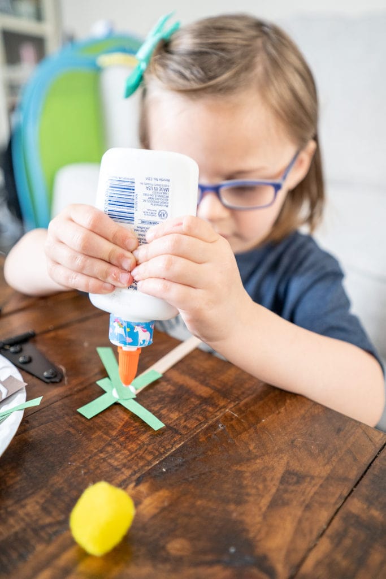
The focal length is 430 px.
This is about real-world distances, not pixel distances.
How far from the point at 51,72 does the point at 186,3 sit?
3.96 feet

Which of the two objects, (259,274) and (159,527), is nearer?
(159,527)

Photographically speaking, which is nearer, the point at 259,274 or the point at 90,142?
the point at 259,274

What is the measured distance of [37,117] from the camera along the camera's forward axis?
1.13m

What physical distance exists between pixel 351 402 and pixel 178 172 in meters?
0.32

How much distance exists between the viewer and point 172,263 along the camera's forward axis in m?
0.33

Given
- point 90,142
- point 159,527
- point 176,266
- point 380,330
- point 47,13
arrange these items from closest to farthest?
point 159,527 < point 176,266 < point 380,330 < point 90,142 < point 47,13

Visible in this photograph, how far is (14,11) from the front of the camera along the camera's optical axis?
270 centimetres

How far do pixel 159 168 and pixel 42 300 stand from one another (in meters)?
0.33

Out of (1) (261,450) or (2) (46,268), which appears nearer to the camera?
(1) (261,450)

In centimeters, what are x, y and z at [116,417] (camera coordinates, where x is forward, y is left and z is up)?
(36, 6, -11)

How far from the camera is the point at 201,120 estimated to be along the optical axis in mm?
594

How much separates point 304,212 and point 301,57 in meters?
0.41

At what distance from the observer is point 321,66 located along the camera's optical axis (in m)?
1.41

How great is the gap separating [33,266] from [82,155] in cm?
78

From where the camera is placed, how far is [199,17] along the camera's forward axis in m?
1.98

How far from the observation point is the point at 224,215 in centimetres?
65

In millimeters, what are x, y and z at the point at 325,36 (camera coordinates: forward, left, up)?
(1416, -435, 832)

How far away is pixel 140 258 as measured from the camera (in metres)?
0.34

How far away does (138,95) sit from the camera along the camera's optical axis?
86 centimetres

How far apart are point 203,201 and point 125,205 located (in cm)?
31

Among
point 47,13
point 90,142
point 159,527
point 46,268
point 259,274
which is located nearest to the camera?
point 159,527

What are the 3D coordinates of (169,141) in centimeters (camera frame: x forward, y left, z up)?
(61, 3, 21)
